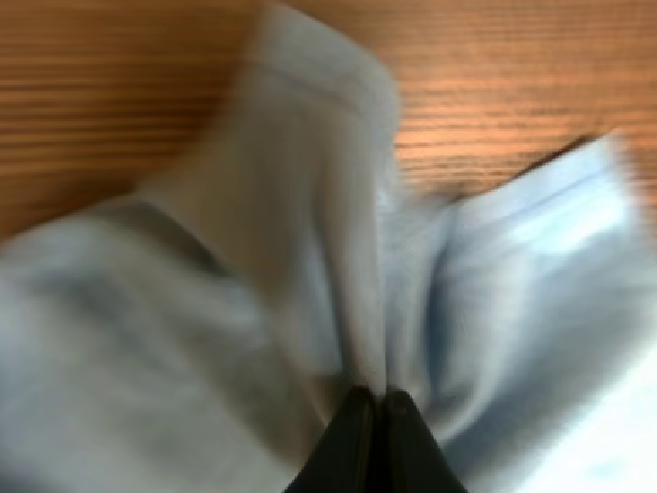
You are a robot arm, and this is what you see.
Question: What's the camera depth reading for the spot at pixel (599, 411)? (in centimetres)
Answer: 13.8cm

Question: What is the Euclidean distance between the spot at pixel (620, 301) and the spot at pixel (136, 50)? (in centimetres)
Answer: 15.6cm

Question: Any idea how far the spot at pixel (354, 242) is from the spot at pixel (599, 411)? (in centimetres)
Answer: 9.6cm

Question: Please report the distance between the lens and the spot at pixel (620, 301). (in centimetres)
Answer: 13.4cm

